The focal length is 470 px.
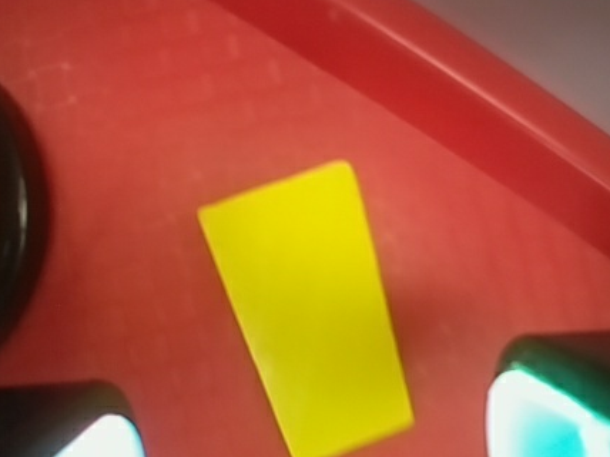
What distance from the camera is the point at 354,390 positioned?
10.2 cm

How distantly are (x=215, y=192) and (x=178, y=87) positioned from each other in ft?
0.09

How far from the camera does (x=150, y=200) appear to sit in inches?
4.38

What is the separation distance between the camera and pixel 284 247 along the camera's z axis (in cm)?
9.2

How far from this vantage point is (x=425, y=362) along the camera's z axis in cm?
11.3

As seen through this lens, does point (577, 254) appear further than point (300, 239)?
Yes

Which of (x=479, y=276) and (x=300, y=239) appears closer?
(x=300, y=239)

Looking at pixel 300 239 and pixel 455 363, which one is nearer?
pixel 300 239

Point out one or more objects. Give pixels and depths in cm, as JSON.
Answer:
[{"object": "smooth yellow wedge", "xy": [305, 311], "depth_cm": 9.6}, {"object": "textured tray", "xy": [104, 77], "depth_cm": 11.2}]

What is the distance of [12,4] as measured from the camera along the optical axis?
0.11m

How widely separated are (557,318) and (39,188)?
0.430ft

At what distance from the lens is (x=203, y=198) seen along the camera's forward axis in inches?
4.41

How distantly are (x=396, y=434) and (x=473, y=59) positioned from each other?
9.2cm

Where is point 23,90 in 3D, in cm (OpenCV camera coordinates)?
(-6.6, -3.3, 11.0)

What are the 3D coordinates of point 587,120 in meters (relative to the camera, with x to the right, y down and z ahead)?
(0.070, -0.027, 0.113)

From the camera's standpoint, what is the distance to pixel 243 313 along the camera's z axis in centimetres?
9.3

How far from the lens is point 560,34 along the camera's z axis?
12.0 cm

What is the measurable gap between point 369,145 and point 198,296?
0.180 feet
